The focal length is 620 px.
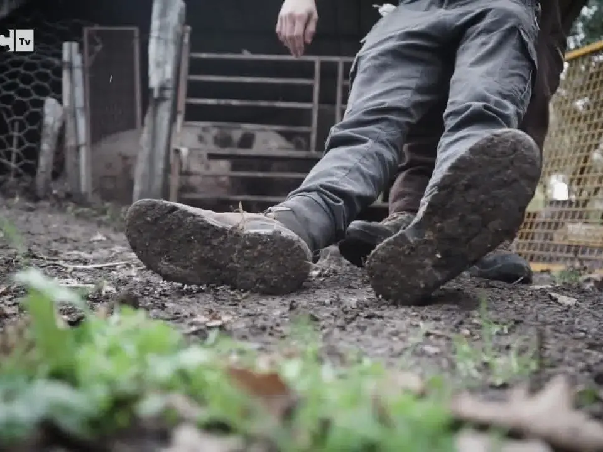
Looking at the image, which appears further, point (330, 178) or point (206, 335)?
point (330, 178)

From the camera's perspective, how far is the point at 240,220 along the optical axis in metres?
1.29

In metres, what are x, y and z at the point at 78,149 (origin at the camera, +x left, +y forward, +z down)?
(1.38, 3.89, -0.47)

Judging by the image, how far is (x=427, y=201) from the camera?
1.14 m

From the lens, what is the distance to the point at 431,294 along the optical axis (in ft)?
4.13

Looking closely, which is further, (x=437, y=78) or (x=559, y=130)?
(x=559, y=130)

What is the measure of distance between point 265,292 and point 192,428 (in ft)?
2.54

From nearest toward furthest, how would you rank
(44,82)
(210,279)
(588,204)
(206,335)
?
(206,335)
(210,279)
(588,204)
(44,82)

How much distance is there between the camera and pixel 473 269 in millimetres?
1807

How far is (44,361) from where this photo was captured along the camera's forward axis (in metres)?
0.58

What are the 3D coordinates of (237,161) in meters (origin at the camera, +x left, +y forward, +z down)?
(0.43, 4.14, -0.43)

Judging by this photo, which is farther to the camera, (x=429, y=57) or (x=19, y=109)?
(x=19, y=109)

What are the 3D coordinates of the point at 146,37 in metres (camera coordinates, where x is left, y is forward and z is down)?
(1.14, 4.61, -1.38)

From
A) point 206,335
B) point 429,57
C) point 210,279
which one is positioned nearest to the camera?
point 206,335

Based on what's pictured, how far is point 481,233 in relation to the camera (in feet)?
3.71

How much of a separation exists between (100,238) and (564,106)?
90.2 inches

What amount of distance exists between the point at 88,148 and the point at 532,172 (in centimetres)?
330

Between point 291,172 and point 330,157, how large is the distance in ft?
8.59

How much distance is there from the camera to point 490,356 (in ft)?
2.86

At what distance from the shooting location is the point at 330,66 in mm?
4620

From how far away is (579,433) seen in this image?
533mm

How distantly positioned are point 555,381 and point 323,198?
0.78 meters

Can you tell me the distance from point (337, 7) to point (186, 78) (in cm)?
115
